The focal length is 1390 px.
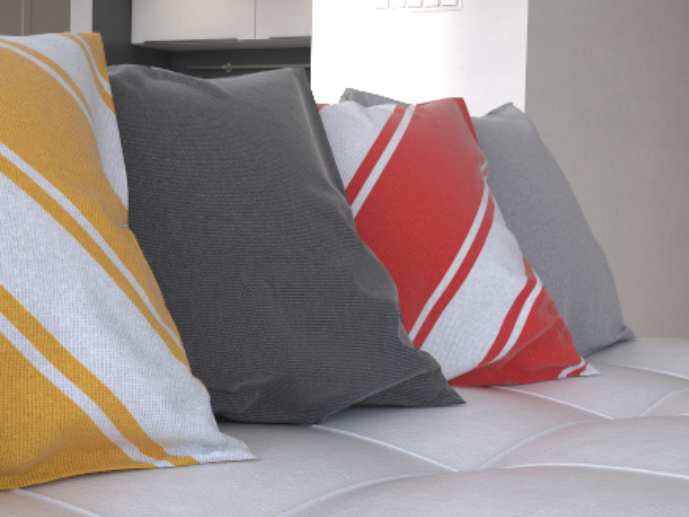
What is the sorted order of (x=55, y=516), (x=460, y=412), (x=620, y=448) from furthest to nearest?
(x=460, y=412)
(x=620, y=448)
(x=55, y=516)

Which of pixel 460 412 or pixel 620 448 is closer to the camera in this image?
pixel 620 448

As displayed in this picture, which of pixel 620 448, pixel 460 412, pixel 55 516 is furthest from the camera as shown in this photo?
pixel 460 412

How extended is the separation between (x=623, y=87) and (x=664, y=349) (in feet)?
7.88

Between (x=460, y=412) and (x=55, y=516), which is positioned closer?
(x=55, y=516)

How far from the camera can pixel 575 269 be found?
7.12ft

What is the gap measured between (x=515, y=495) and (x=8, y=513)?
15.3 inches

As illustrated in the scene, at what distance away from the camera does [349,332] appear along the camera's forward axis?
4.97 feet

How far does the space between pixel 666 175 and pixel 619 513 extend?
3946 millimetres

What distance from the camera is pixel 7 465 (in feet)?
3.78

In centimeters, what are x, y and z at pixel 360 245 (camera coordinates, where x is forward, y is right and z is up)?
(156, 2, 1)

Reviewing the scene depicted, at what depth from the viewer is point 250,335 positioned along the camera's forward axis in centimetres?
142

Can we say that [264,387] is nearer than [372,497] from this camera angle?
No

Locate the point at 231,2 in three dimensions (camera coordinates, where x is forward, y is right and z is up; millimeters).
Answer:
(7210, -564, 1298)

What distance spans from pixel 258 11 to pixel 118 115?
5742 mm

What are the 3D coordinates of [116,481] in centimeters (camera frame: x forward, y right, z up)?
(119, -19, -19)

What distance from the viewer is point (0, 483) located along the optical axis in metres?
1.17

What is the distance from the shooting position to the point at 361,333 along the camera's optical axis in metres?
1.52

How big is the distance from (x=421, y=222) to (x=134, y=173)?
0.45 metres

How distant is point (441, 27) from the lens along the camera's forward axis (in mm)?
4102

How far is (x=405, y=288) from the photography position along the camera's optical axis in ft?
5.64

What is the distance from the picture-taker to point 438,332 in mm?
1751

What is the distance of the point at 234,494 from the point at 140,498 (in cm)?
8
